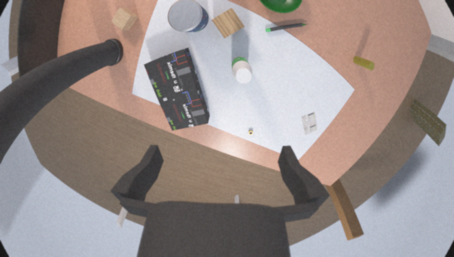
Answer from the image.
Prompt: How far to go forward till I'm level with the cube at [228, 23]?
Response: Measured along the approach axis, the fingertips are short of the cube at [228, 23] by 11.7 inches.

Prompt: Relative to the gripper, is the nut at [250, 133] on the left?
Response: no

Prompt: Compute the distance along the gripper's forward axis from the finger tips to the can at [187, 16].
Response: The fingertips would come level with the can at [187, 16] after a forward move of 9.6 inches.

Prompt: Along the approach direction, how far must the gripper still advance to reach the bottle at [242, 72]?
Response: Along the tool axis, the bottle at [242, 72] sits beyond the tool tip by 8.2 inches.

